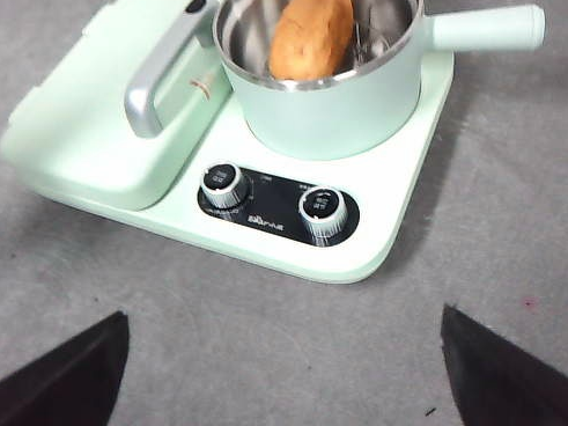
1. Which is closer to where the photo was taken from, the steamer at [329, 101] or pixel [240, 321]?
The steamer at [329, 101]
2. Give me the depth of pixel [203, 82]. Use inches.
17.6 inches
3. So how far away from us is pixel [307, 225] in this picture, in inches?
14.7 inches
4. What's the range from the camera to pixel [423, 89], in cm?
43.2 centimeters
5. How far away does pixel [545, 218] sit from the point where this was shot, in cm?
40.9 centimeters
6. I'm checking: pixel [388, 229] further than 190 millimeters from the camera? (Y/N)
Y
